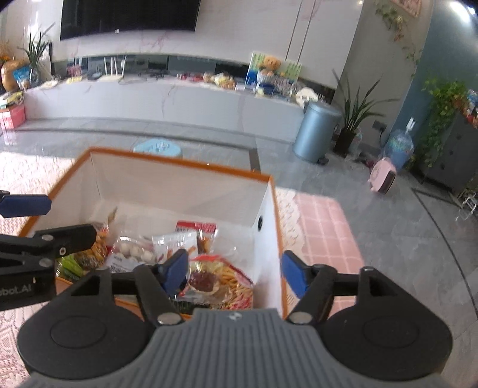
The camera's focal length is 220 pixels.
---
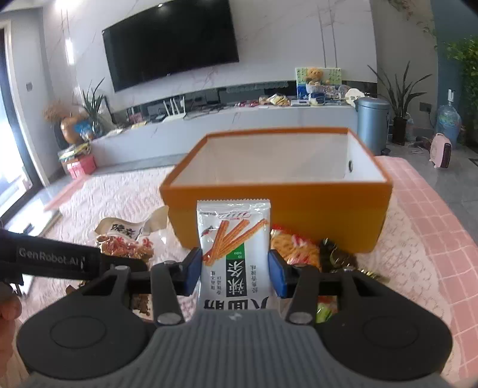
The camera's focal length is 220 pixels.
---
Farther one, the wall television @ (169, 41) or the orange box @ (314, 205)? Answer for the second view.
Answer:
wall television
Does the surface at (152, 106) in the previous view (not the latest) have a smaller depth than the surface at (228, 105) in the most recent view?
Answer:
yes
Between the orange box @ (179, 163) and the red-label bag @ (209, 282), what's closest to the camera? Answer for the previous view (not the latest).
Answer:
red-label bag
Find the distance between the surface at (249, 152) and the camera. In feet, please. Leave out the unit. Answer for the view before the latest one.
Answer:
4.6
